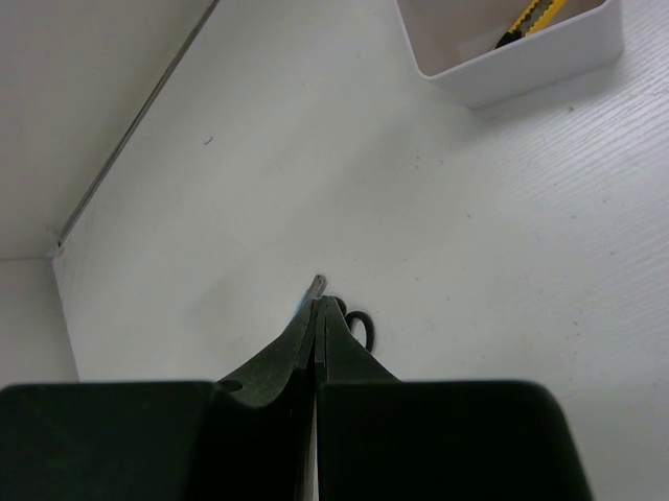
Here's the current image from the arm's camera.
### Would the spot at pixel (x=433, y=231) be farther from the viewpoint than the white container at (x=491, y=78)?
Yep.

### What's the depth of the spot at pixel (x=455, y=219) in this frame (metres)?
0.291 metres, roughly.

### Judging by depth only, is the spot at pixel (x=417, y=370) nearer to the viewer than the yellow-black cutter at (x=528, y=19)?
Nope.

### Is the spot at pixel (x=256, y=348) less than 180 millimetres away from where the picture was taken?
Nope.

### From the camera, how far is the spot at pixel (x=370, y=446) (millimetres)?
Roughly 30 millimetres from the viewpoint.

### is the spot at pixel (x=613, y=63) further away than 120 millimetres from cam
Yep.

